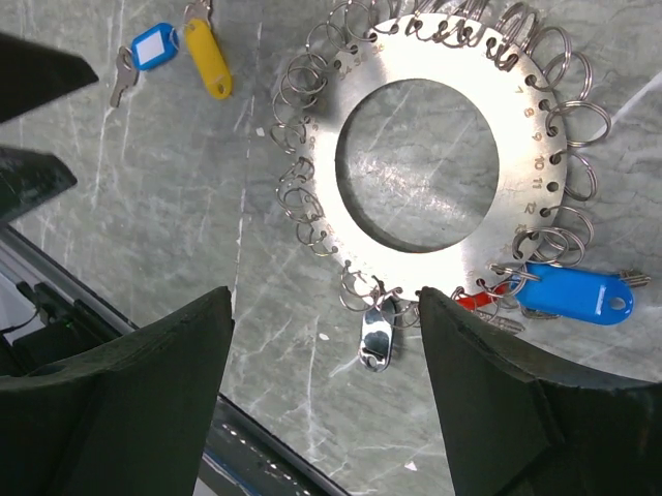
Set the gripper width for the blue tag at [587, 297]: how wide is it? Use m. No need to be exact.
0.02
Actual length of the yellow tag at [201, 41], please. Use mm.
51
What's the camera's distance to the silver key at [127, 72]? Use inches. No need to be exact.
12
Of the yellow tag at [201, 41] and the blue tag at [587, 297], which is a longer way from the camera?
yellow tag
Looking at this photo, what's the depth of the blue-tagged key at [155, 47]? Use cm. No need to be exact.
27
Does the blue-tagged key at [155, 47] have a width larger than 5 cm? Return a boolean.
False
